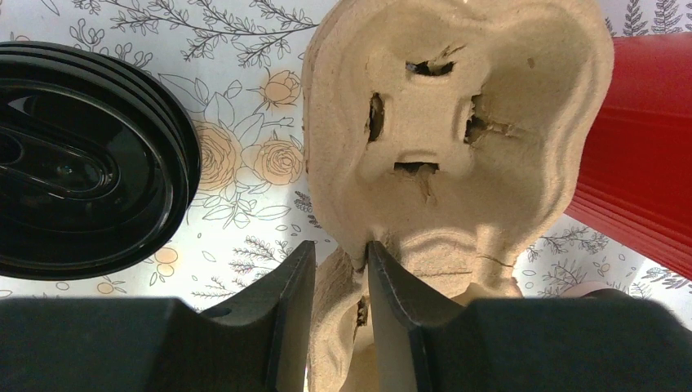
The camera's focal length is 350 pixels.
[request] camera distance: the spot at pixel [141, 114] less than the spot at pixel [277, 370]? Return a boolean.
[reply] false
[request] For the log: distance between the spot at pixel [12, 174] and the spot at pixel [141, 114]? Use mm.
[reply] 56
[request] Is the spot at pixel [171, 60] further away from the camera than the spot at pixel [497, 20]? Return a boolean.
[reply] true
